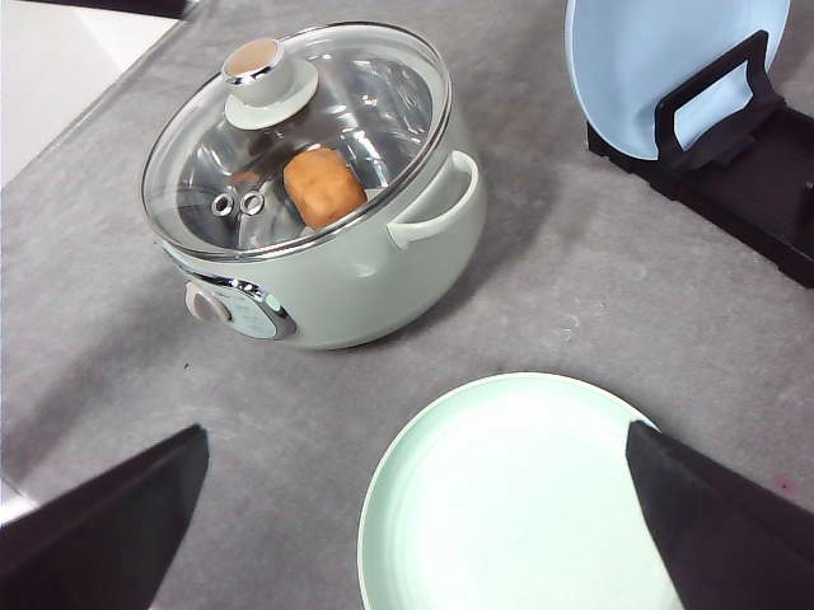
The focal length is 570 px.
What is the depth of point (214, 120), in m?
0.479
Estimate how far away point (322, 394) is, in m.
0.450
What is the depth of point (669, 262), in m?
0.428
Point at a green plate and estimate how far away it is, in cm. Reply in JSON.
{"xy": [509, 497], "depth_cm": 35.9}
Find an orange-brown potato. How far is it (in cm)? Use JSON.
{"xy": [324, 187], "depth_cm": 43.7}
